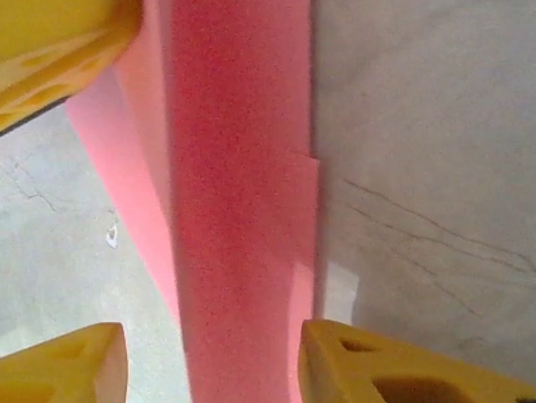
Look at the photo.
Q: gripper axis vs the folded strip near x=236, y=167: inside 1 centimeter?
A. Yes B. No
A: B
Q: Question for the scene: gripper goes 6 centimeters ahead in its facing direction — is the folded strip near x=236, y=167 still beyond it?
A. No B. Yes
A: A
